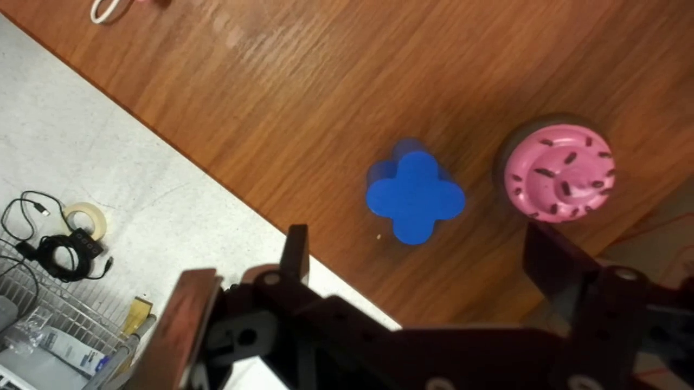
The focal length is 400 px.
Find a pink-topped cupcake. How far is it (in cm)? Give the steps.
Position in the image: (561, 173)
Endpoints: (538, 127), (578, 218)
Span in pixels = sqrt((578 - 538)^2 + (218 - 127)^2) = 99 px
Actual span ≈ 4.0 cm
Distance = focal length * actual span / span in pixels = 400 * 4.0 / 99 = 16.2 cm
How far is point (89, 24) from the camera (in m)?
0.20
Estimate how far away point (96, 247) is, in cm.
104.6
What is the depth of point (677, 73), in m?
0.19
